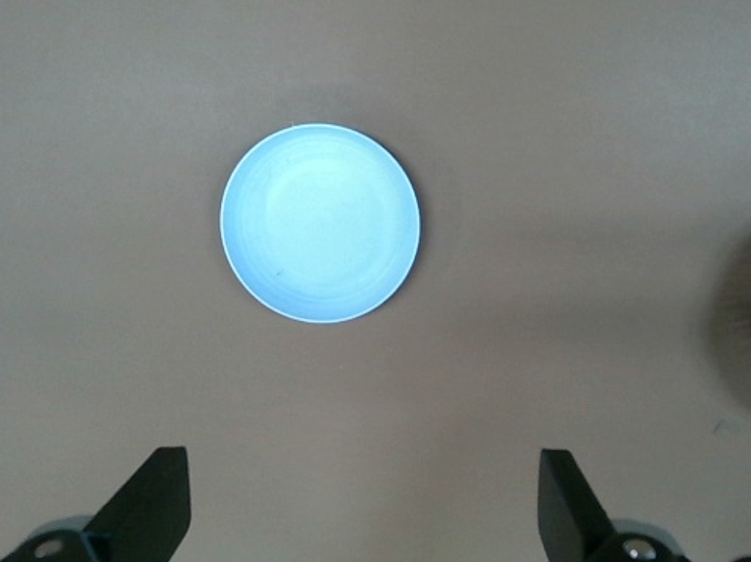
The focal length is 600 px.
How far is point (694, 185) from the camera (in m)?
0.59
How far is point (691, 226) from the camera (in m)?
0.60
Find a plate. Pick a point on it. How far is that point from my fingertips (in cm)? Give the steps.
Where the fingertips would meet: pixel (363, 483), depth ~ 16.4 cm
Plate: pixel (320, 217), depth ~ 60.8 cm
Ahead = object depth - fingertip depth = 60.8 - 16.4 = 44.4 cm
Right of the fingertips ~ -7.2 cm
Down from the fingertips ~ -10.4 cm
Straight-line distance = sqrt(ahead**2 + right**2 + down**2) = sqrt(44.4**2 + (-7.2)**2 + (-10.4)**2) = 46.2 cm
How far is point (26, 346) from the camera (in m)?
0.65
